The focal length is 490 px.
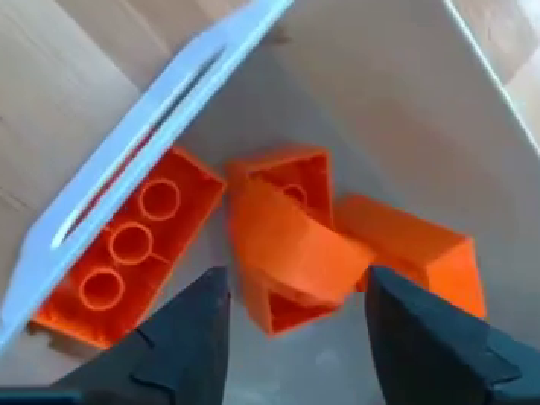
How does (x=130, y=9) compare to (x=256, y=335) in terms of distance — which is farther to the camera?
(x=256, y=335)

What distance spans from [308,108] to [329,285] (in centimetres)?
7.5

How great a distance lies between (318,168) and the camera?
17.5cm

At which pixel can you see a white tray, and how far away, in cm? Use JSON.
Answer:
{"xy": [414, 64], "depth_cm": 14.0}

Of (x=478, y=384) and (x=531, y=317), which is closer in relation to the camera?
(x=478, y=384)

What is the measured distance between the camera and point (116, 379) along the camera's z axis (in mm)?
60

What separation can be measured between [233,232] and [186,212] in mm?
26

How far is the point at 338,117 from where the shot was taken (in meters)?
0.198

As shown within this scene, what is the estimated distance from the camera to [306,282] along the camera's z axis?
0.148 m

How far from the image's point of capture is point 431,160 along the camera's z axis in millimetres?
186

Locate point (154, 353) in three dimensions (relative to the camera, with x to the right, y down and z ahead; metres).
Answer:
(-0.016, 0.021, 0.067)

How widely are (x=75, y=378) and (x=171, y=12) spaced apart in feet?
0.442

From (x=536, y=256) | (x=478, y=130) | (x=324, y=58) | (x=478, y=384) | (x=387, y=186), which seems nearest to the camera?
(x=478, y=384)

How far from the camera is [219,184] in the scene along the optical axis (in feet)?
0.518

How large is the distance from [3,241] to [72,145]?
0.037 meters

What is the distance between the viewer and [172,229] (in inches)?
6.13

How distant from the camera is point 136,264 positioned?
0.501ft

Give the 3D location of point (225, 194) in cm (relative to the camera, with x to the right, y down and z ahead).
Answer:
(-1.6, -0.3, 18.2)
